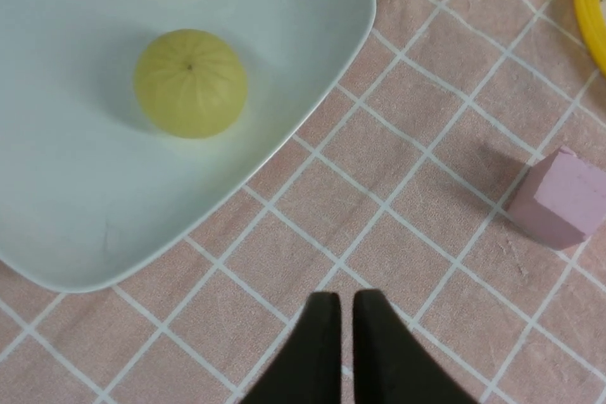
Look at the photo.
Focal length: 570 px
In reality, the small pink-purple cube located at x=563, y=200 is 4cm wide.
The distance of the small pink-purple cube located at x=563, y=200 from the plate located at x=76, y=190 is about 25cm.
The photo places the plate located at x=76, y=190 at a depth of 30cm.
